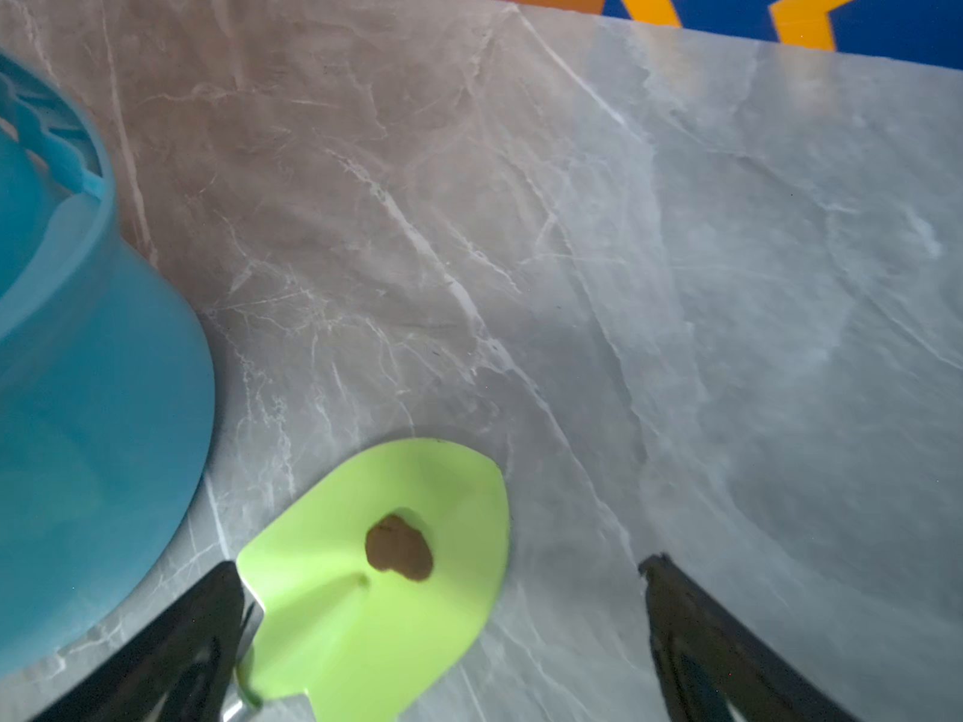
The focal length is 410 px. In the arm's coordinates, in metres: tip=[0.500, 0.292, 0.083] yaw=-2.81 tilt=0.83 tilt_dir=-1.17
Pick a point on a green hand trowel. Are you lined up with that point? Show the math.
Green hand trowel: pixel (330, 626)
Where the gripper would land if lowered vertically: (458, 560)
Error right in the picture: about -0.045 m
Error up in the picture: about -0.021 m
Picture right, in the arm's axes = (cos(yaw), sin(yaw)) = (cos(-2.81), sin(-2.81)) = (-0.946, -0.326)
Picture up, in the arm's axes = (-sin(yaw), cos(yaw)) = (0.326, -0.946)
Move = error right * picture right + error up * picture up = -0.045 * (-0.946, -0.326) + (-0.021) * (0.326, -0.946) = (0.036, 0.035) m
Goal = tip + move = (0.500, 0.292) + (0.036, 0.035) = (0.536, 0.327) m
Distance to move = sqrt(0.036^2 + 0.035^2) = 0.050 m
Lined up (within 0.02 m)? 0.050 >= 0.02, so no
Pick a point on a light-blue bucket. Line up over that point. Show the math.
Light-blue bucket: pixel (3, 375)
Where the gripper would land if lowered vertically: (458, 560)
Error right in the picture: about -0.073 m
Error up in the picture: about 0.034 m
Picture right, in the arm's axes = (cos(yaw), sin(yaw)) = (cos(-2.81), sin(-2.81)) = (-0.946, -0.326)
Picture up, in the arm's axes = (-sin(yaw), cos(yaw)) = (0.326, -0.946)
Move = error right * picture right + error up * picture up = -0.073 * (-0.946, -0.326) + 0.034 * (0.326, -0.946) = (0.080, -0.008) m
Goal = tip + move = (0.500, 0.292) + (0.080, -0.008) = (0.580, 0.284) m
Distance to move = sqrt(0.080^2 + (-0.008)^2) = 0.080 m
Lined up to begin with (within 0.02 m)? 0.080 >= 0.02, so no
